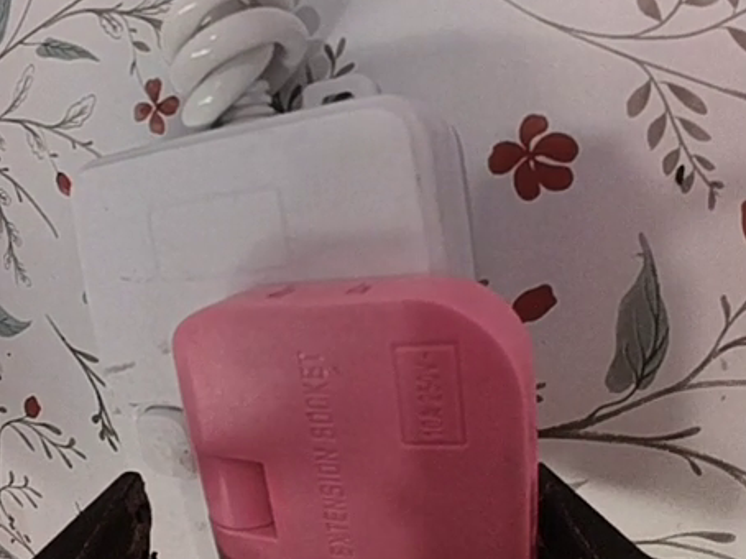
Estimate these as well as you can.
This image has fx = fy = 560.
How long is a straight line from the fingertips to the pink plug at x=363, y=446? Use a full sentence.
From the end effector fingertips to the pink plug at x=363, y=446 it is 1.2 in.
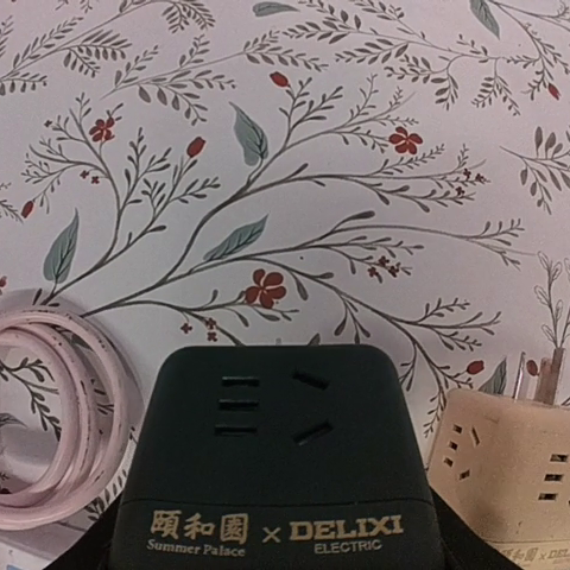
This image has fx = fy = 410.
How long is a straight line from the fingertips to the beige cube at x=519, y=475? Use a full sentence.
From the end effector fingertips to the beige cube at x=519, y=475 it is 2.9 in.
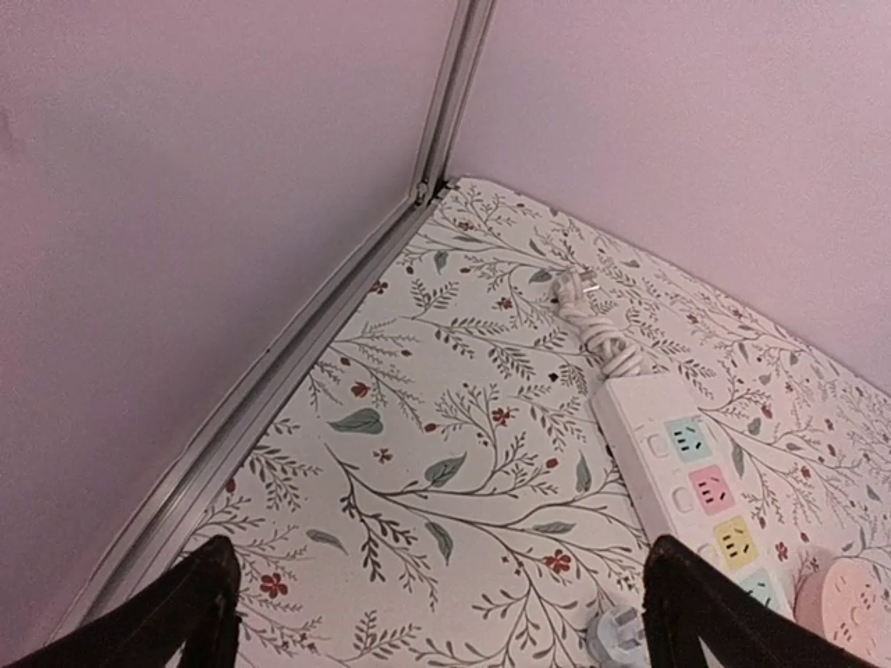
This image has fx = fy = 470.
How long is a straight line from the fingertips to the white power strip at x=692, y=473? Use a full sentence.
From the end effector fingertips to the white power strip at x=692, y=473 it is 10.3 in.
